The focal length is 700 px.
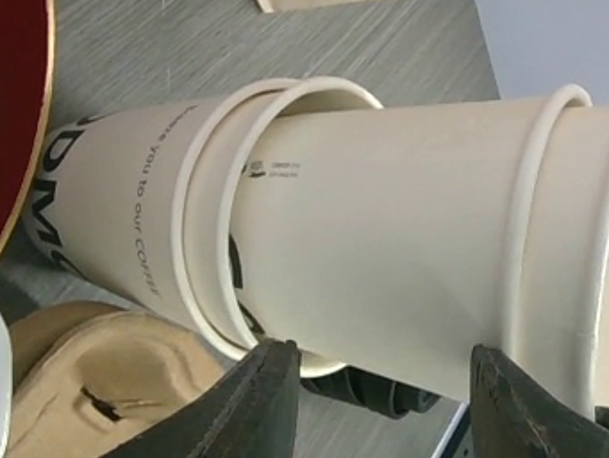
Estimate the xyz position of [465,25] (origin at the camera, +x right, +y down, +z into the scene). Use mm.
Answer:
(115, -145, 497)

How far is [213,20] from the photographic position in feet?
1.093

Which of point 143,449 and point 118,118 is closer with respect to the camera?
point 143,449

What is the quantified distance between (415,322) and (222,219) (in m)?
0.056

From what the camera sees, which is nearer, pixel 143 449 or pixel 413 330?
pixel 143 449

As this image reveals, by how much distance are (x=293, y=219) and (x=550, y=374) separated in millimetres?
72

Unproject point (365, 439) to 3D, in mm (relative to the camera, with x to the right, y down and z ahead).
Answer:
(40, 139, 456)

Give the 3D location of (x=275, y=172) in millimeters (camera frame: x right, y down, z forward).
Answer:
(-7, -14, 181)

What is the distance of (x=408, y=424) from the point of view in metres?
0.495

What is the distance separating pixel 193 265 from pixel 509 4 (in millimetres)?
427

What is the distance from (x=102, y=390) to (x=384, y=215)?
0.154 m

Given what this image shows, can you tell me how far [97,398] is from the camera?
0.885ft

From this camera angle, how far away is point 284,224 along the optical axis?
0.575 feet

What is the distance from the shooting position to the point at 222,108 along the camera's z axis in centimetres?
19.7

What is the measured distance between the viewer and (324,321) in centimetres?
17.6

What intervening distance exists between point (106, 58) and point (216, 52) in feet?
0.191

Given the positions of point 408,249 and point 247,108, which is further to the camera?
point 247,108

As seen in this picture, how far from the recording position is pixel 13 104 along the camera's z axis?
0.832ft

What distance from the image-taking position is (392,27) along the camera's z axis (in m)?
0.433

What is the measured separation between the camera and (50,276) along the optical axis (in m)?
0.286

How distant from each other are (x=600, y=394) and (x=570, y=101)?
0.081 metres

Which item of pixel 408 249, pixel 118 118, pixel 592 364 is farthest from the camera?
pixel 118 118

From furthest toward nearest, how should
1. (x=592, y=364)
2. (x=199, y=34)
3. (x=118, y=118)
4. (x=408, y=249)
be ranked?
(x=199, y=34) → (x=118, y=118) → (x=408, y=249) → (x=592, y=364)
